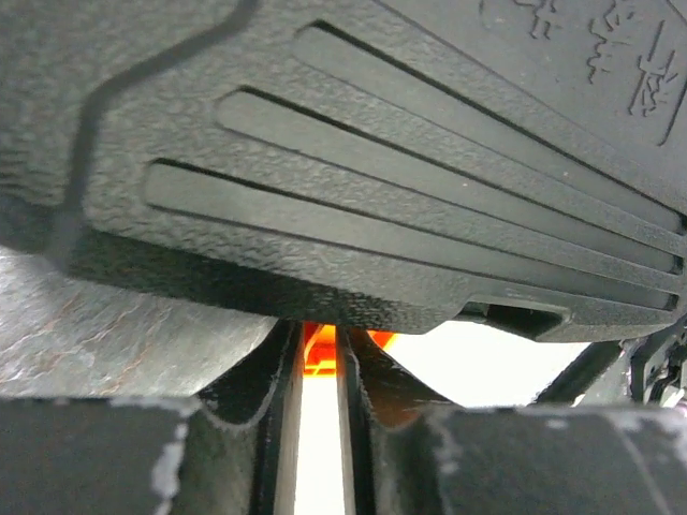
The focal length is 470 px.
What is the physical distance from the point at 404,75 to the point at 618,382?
328 millimetres

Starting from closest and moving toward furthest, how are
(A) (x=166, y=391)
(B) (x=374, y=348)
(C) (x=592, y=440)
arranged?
(C) (x=592, y=440) → (B) (x=374, y=348) → (A) (x=166, y=391)

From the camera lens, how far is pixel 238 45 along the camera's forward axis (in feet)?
0.198

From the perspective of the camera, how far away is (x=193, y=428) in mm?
36

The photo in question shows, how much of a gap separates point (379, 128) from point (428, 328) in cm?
4.3

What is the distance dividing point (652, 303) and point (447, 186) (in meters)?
0.103

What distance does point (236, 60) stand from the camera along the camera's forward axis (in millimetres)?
61

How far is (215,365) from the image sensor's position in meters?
0.144

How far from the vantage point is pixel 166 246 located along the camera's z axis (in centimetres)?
6.3

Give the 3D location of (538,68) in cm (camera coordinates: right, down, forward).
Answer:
(3.8, -3.7, 9.2)

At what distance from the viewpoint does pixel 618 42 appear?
10.4 cm

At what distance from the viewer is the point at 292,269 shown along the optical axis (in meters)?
0.074

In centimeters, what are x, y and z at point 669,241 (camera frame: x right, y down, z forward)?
(9.7, -0.5, 14.1)

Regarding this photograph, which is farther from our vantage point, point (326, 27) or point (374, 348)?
point (374, 348)

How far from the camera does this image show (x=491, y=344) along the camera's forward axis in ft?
0.743

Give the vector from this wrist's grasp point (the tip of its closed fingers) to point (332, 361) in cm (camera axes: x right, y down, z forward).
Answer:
(0.4, 1.6, 0.8)

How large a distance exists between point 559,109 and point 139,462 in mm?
100

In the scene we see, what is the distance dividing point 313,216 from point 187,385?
92mm

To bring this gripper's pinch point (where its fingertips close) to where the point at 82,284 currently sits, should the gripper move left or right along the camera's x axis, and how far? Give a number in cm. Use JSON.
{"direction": "left", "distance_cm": 5.9}

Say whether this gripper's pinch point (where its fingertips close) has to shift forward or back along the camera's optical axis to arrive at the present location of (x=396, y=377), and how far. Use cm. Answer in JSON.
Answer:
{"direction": "back", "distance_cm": 6.0}

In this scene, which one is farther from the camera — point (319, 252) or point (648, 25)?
point (648, 25)

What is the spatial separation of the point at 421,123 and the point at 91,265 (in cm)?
5.6

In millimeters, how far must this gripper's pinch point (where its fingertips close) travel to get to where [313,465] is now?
70

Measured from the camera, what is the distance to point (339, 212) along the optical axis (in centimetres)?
7.6

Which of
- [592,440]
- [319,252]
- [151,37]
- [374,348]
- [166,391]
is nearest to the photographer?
[592,440]

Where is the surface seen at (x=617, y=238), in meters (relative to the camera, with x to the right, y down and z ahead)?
(0.073, -0.005, 0.125)

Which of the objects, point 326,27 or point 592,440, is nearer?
point 592,440
